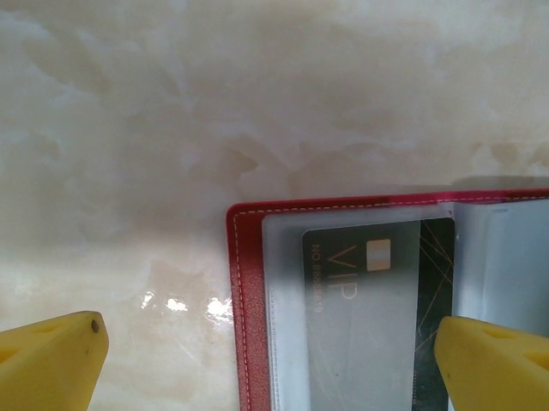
For a straight-on approach to the red card holder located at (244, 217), what lateral and vertical repositioning does the gripper need first?
10 millimeters left, 14 millimeters up.
Tell me the sideways distance I'd have to cover to line up with the dark VIP credit card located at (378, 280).
38 millimeters right.
What's the approach distance from the fingertips to the dark VIP credit card?
Approximately 29 millimeters.
What distance along the pointing axis separates the jaws from the red card holder?
Approximately 41 millimeters.
